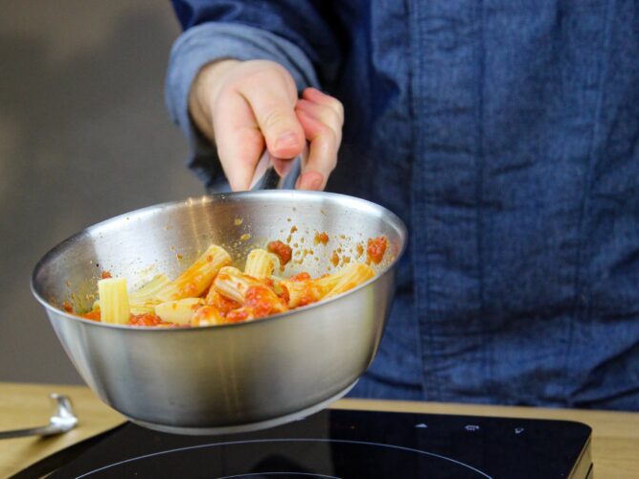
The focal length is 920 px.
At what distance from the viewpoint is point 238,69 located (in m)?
0.79

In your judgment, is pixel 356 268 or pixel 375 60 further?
pixel 375 60

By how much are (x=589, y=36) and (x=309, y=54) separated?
280mm

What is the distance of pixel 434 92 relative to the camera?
0.88 m

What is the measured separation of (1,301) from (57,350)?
152mm

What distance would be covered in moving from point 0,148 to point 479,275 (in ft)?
4.13

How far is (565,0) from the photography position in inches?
33.1

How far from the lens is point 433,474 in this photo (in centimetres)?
64

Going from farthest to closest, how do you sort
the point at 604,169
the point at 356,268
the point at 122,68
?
the point at 122,68 > the point at 604,169 > the point at 356,268

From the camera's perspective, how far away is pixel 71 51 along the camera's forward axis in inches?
71.3

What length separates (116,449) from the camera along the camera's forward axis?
0.71m

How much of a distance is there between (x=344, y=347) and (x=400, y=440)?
0.70 feet

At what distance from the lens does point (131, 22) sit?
178cm

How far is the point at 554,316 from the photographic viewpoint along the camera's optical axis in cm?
92

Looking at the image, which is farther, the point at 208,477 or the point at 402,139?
the point at 402,139

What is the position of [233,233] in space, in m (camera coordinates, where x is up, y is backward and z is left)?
(0.00, -0.67, 0.06)

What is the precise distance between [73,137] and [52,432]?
1130 millimetres

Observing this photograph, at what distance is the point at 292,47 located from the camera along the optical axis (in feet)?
3.03

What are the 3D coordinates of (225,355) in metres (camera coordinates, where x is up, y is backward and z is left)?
(-0.06, -0.47, 0.05)

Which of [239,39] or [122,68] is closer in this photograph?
[239,39]

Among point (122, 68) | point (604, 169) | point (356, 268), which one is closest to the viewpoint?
point (356, 268)

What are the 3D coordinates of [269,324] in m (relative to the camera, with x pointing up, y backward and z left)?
(-0.04, -0.47, 0.03)

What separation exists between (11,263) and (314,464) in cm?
139
